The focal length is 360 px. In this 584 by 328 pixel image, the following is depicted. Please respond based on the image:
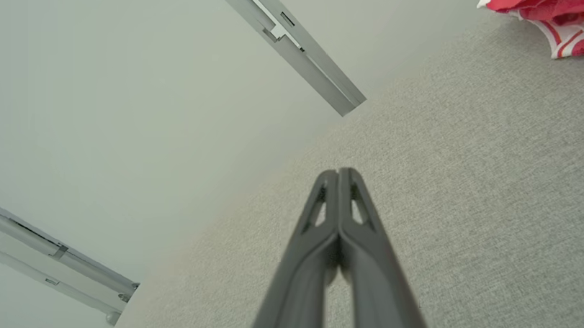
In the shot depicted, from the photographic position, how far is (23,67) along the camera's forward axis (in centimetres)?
86.6

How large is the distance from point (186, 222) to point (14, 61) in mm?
588

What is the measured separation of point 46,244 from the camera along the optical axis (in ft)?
4.053

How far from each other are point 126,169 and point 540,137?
39.56 inches

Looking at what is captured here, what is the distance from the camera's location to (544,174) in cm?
19.9

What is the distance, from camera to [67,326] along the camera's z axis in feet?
3.779

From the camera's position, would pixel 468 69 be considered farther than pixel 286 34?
No

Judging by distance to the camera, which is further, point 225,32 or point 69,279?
point 69,279

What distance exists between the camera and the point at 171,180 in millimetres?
1021

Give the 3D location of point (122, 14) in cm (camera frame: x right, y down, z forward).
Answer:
(-35.0, -31.3, 75.9)

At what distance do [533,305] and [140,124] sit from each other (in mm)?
919

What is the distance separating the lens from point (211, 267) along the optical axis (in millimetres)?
479

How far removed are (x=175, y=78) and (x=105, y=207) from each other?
0.519 meters

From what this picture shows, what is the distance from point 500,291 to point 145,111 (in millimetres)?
874

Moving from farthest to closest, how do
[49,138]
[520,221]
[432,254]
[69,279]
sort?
[69,279], [49,138], [432,254], [520,221]

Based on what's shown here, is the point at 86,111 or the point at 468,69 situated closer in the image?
the point at 468,69

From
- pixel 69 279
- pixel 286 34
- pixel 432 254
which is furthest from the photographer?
pixel 69 279

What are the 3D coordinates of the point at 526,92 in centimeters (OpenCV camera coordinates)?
(17.6, -5.4, 24.9)

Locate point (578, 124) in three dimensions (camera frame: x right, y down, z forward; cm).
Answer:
(17.7, -2.4, 20.0)

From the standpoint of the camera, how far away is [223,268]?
1.466ft

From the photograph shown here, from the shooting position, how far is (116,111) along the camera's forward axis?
35.73 inches

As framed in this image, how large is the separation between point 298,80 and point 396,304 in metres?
0.762

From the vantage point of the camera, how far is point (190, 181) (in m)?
1.014
